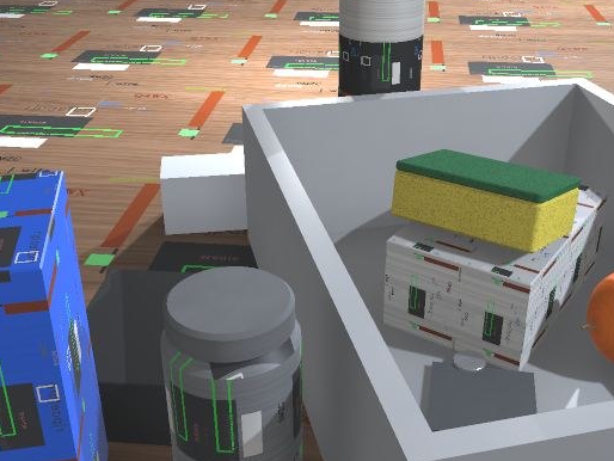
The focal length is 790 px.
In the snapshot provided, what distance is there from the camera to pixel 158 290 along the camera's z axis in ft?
1.735

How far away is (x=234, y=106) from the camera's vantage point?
3.226 ft

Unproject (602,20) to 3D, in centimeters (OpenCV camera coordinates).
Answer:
(51.4, -36.4, 136.6)

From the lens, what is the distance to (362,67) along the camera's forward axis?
0.694 metres

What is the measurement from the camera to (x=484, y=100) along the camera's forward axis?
2.167ft

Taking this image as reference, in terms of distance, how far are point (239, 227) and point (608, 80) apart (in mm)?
631

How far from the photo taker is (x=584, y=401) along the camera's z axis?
1.607 feet

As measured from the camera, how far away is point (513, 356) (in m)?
0.510

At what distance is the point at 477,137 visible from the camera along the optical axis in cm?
67.5

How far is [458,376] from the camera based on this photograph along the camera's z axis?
0.506 metres

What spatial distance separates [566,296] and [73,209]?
1.446ft

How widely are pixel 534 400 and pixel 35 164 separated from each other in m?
0.572

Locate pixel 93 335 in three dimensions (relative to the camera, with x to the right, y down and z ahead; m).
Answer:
(-0.130, 0.063, 0.486)

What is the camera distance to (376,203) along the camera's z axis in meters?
0.683

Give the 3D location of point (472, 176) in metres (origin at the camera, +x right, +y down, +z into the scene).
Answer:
(0.106, -0.035, 0.509)
